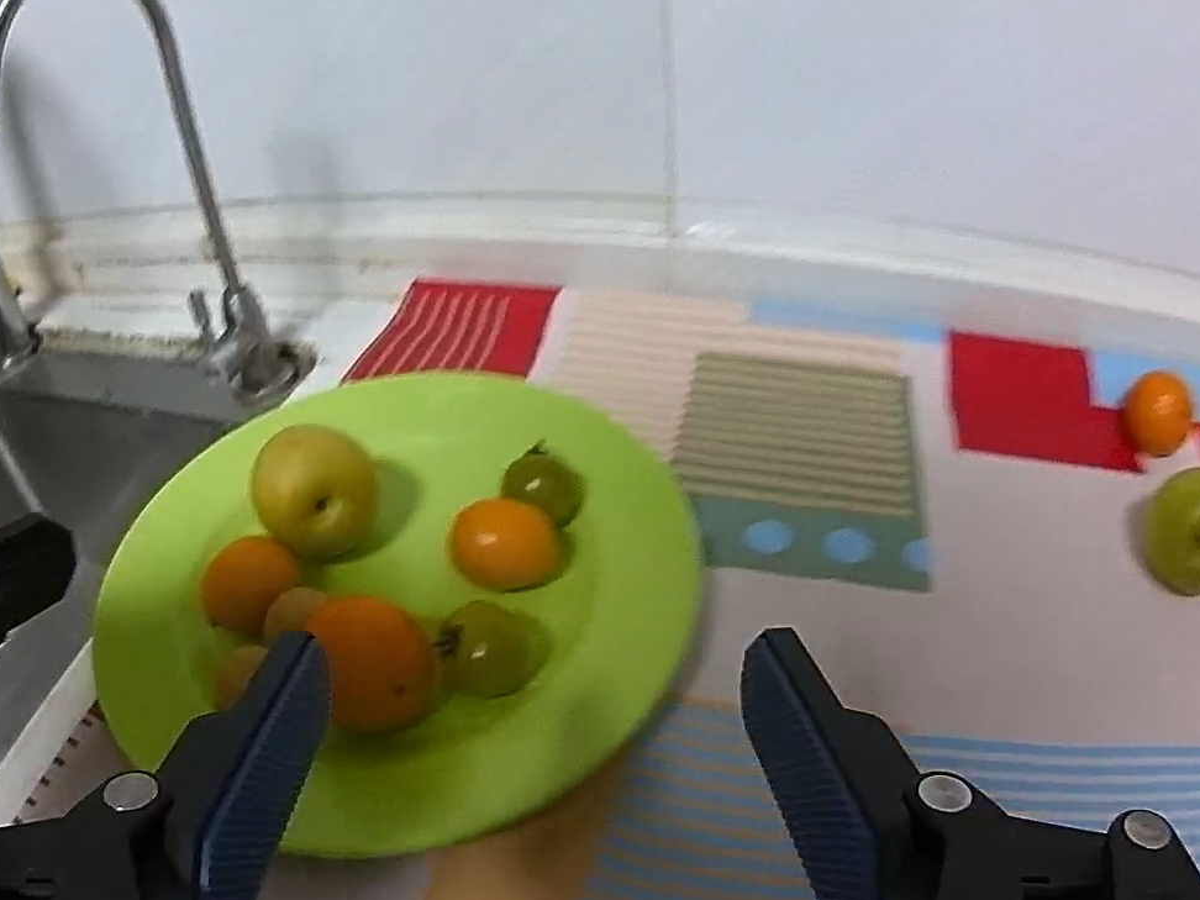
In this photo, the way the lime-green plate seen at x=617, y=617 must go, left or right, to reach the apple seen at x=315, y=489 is left.
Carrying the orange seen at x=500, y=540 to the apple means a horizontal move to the left in the frame.
